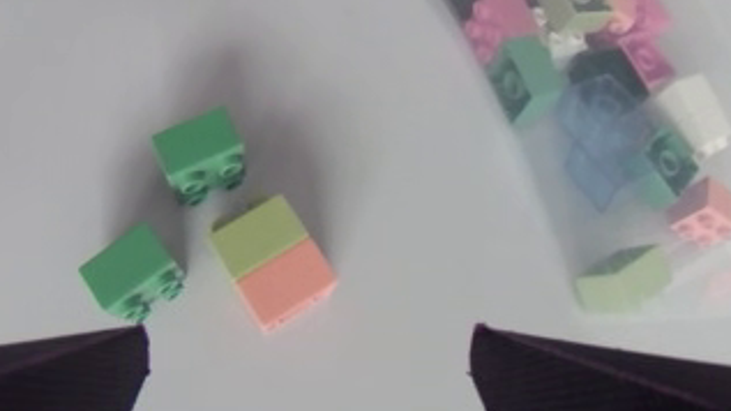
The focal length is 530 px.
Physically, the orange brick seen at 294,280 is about 3.1 cm in length.
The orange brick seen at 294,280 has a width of 2.1 cm.
